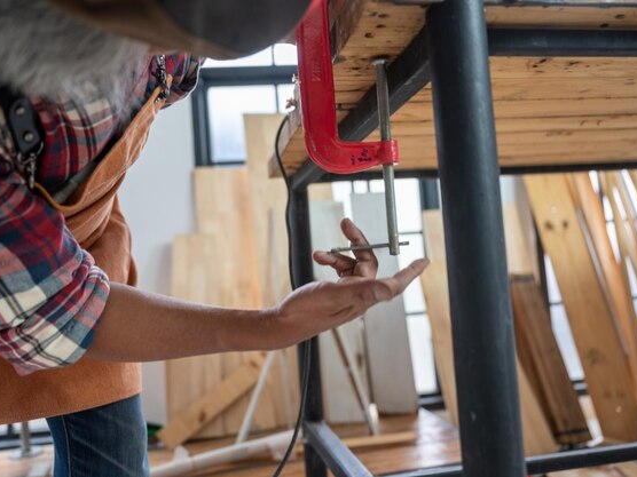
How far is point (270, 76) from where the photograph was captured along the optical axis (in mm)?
2914

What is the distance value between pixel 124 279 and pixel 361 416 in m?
1.56

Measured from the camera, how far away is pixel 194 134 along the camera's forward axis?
2.82 meters

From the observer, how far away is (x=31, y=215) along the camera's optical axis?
55 cm

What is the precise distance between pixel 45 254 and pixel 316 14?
15.6 inches

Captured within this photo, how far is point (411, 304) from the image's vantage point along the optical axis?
293 cm

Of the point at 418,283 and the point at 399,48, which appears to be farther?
the point at 418,283

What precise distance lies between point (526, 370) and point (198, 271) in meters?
1.31

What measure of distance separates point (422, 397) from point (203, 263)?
3.75 ft

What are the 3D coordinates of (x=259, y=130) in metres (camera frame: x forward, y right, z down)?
(2.65, -0.25, -0.46)

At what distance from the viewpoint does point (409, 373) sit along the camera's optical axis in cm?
253

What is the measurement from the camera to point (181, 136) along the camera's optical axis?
272cm

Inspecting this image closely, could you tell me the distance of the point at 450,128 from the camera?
0.56 metres

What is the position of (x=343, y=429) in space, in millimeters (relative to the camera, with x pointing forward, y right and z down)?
(2323, 92, 717)

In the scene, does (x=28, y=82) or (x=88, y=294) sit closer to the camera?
(x=28, y=82)

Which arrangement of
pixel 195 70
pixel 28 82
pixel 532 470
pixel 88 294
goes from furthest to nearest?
pixel 532 470 → pixel 195 70 → pixel 88 294 → pixel 28 82

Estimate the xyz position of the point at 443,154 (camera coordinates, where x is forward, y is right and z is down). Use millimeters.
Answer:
(565, 114, -76)

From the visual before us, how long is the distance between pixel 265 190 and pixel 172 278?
1.72 feet

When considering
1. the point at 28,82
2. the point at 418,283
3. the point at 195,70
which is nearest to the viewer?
the point at 28,82

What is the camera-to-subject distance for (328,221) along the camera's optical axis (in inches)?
96.3

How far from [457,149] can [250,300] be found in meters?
2.01

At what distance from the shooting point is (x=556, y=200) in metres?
2.44
